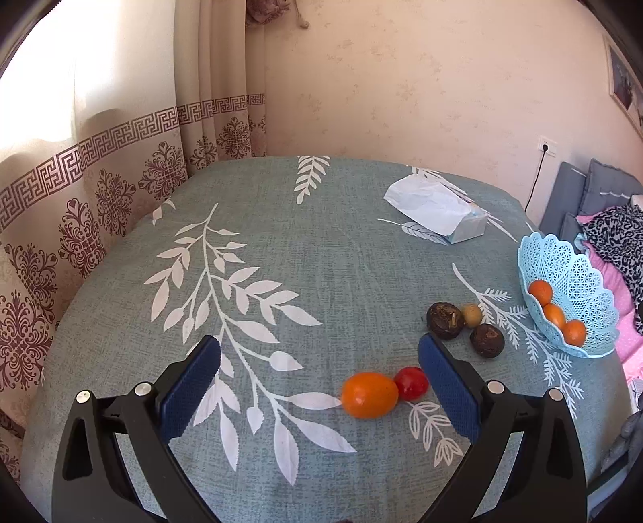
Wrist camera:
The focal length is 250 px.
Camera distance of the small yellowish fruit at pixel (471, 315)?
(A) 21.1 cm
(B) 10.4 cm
(A)
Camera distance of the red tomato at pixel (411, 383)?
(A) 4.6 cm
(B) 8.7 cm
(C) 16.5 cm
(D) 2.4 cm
(C)
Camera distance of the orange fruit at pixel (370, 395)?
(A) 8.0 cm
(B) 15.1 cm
(B)
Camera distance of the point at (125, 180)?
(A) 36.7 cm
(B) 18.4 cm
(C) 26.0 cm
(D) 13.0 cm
(A)
